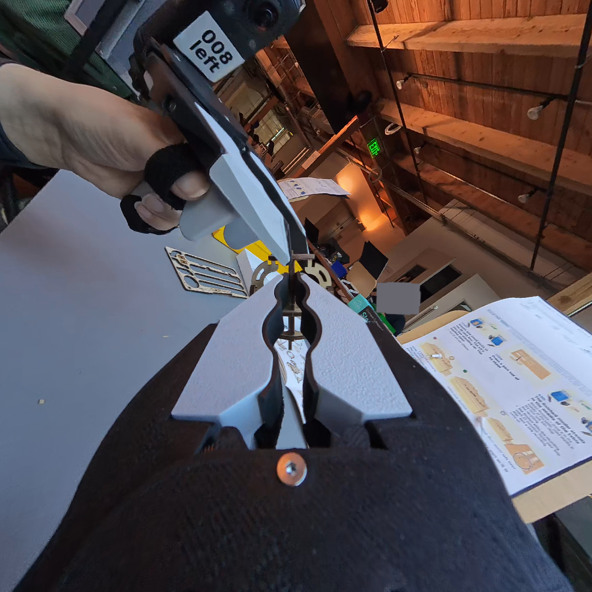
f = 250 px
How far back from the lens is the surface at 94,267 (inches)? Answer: 10.3 inches.
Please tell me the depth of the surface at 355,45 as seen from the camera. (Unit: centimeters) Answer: 395.2 centimeters.
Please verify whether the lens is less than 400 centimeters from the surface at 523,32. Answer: Yes.
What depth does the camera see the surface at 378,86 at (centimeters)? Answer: 471.0 centimeters.
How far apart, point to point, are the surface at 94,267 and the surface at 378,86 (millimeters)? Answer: 6199 millimeters.
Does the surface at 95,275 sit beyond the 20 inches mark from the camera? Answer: No.
